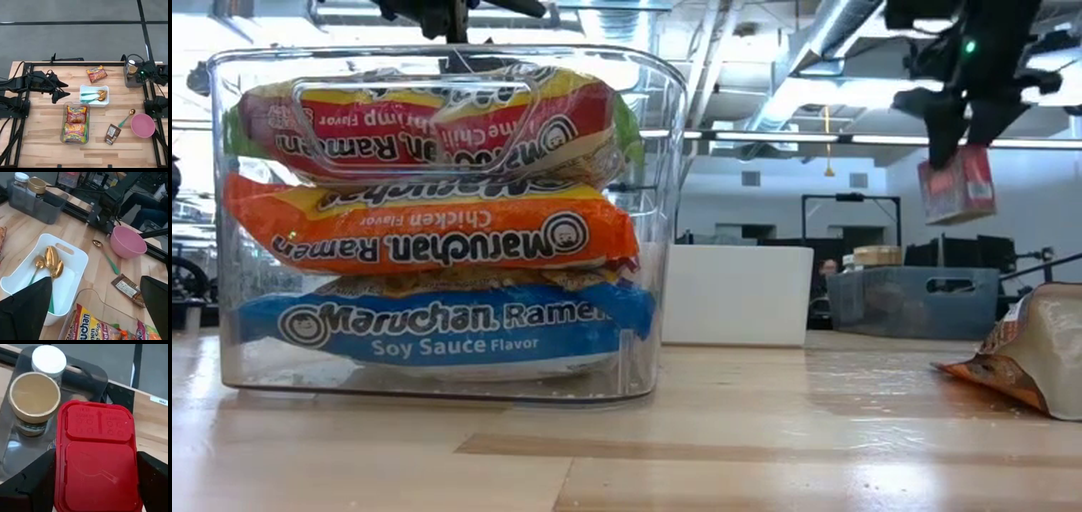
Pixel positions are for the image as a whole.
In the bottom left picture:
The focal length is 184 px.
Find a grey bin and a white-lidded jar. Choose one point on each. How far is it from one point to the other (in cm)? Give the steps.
Grey bin: pixel (4, 446), depth: about 29.9 cm
White-lidded jar: pixel (48, 359), depth: about 24.2 cm
Gap in the image plane: about 14.7 cm
Depth gap = 29.9 - 24.2 = 5.7 cm
Total distance = sqrt(gap in the image plane^2 + depth gap^2) = sqrt(14.7^2 + 5.7^2) = 15.8 cm
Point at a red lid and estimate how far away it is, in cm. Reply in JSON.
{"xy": [96, 457], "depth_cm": 9.6}
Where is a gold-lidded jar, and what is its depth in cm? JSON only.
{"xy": [34, 396], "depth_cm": 22.0}
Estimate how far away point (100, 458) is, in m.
0.096
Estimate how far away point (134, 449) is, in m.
0.104
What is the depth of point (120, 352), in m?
1.649
